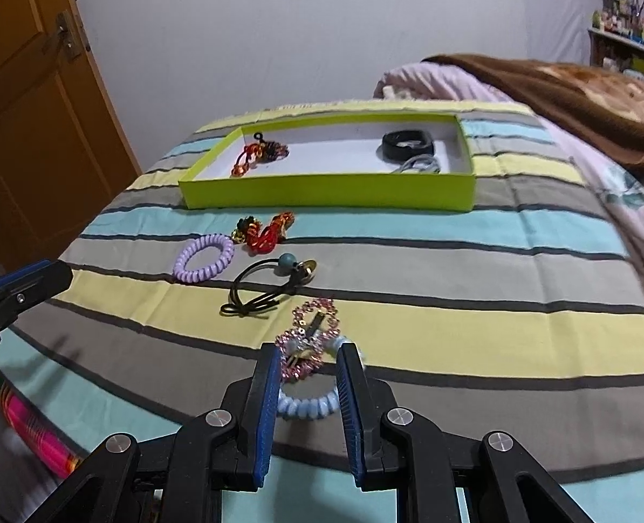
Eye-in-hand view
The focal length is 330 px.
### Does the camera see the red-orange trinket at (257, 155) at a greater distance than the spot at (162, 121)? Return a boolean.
false

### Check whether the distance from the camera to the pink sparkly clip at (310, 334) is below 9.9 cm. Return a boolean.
false

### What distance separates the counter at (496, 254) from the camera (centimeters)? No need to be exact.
About 21 cm from the camera.

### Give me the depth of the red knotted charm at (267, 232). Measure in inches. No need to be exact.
It's about 10 in away.

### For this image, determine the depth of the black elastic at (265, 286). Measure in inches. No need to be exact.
Roughly 9 in.

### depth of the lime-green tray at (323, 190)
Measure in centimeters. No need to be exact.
It's about 27 cm away.

